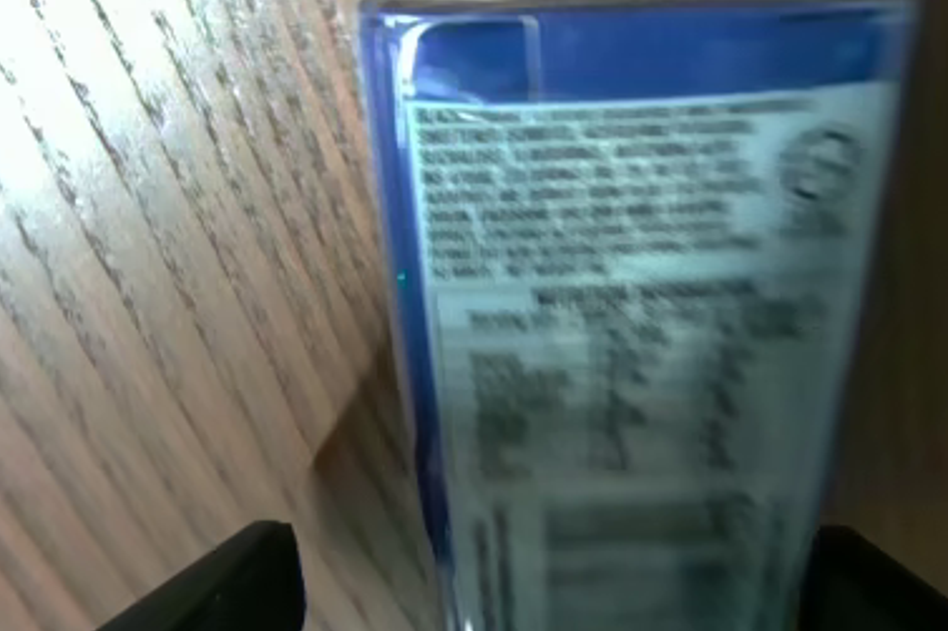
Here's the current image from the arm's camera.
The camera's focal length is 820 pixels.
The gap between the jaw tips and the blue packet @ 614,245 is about 1.9 inches.
